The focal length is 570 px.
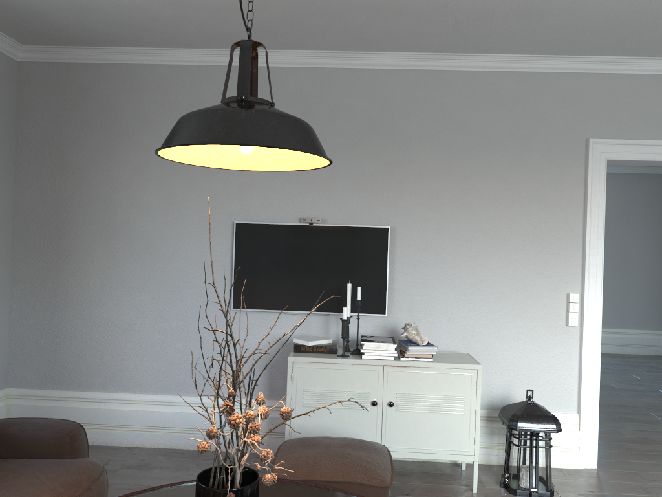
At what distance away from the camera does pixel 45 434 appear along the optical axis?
2.63 metres

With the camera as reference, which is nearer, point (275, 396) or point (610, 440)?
point (275, 396)

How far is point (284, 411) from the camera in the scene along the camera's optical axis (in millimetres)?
1539

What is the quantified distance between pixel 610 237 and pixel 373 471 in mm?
7134

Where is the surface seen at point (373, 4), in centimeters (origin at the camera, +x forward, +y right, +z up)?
(310, 23, 130)

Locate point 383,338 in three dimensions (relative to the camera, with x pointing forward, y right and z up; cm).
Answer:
(360, 33, -59)

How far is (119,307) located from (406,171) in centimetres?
220

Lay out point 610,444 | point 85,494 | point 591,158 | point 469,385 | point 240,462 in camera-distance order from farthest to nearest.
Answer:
point 610,444, point 591,158, point 469,385, point 85,494, point 240,462

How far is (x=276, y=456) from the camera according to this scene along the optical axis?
2.76 meters

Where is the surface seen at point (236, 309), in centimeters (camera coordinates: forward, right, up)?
(392, -65, -44)

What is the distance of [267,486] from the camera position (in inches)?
87.1

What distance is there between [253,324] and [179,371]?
62 centimetres

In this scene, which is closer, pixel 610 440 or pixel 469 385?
pixel 469 385

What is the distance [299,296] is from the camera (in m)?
3.91

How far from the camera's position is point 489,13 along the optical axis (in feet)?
10.4

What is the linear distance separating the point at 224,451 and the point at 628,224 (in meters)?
7.01

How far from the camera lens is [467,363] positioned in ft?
11.2

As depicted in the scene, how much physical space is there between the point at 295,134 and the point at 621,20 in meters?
2.60

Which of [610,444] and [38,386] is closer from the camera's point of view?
[38,386]

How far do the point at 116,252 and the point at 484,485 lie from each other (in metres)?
2.86

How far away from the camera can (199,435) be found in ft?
12.9

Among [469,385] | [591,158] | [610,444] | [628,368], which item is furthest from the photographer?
[628,368]

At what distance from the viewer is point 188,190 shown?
398 cm
